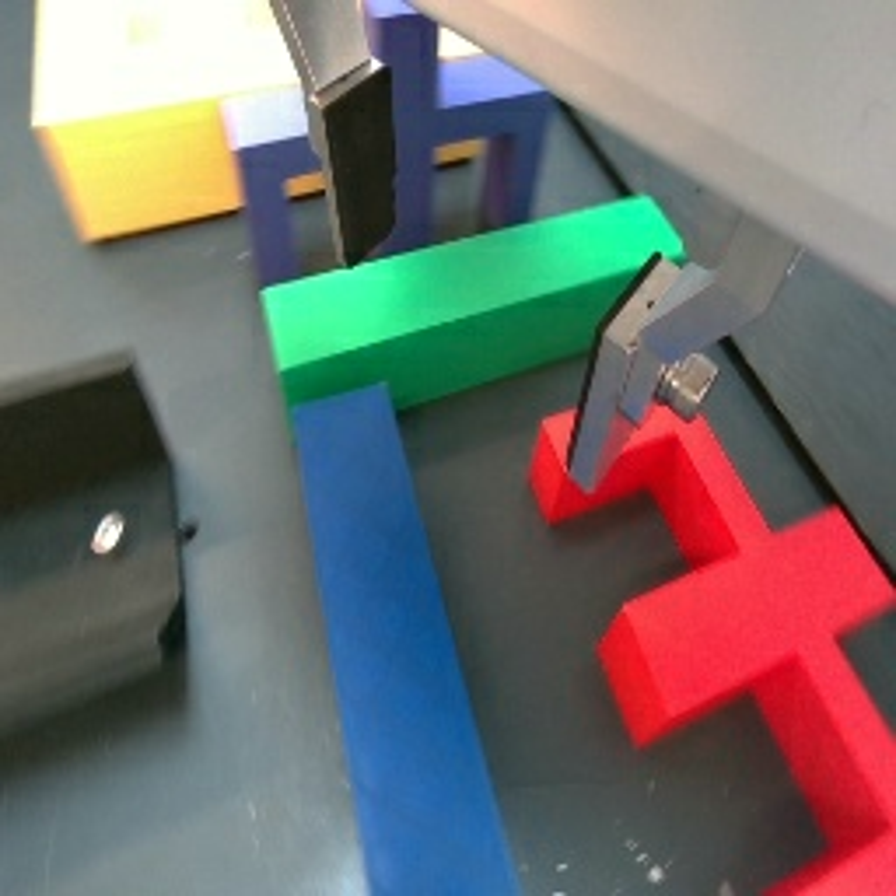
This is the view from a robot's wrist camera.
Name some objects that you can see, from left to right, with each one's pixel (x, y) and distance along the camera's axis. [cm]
yellow block: [127, 96], 26.0 cm
blue rectangular block: [428, 820], 14.6 cm
purple block: [435, 103], 24.9 cm
green rectangular block: [439, 320], 23.1 cm
red block: [761, 614], 18.9 cm

